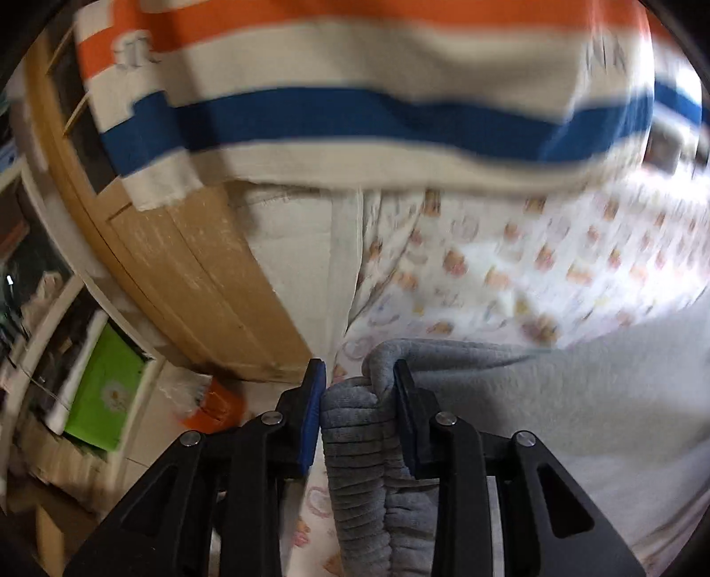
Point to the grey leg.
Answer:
[554,400]

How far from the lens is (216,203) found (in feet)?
1.910

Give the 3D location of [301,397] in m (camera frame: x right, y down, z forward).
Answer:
(-0.019, 0.037, 0.092)

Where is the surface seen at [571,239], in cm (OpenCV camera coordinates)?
(28.2, -7.3, 26.5)

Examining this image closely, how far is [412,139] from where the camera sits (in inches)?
9.28

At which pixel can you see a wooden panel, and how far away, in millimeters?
(190,267), 732 millimeters

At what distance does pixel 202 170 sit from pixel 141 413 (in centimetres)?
87.6

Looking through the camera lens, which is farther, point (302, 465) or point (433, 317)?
point (433, 317)

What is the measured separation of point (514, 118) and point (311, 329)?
1.566 ft

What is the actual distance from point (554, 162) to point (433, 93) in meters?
0.136

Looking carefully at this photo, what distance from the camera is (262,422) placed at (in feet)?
0.242

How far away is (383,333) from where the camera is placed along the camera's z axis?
1.022 ft

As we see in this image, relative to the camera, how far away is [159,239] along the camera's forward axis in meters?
0.659

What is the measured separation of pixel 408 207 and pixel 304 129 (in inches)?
5.60

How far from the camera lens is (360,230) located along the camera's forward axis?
310 mm

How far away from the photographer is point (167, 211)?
597 mm

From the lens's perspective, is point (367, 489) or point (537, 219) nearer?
point (367, 489)

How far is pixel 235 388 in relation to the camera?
1178 mm

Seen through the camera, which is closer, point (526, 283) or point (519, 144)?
point (519, 144)
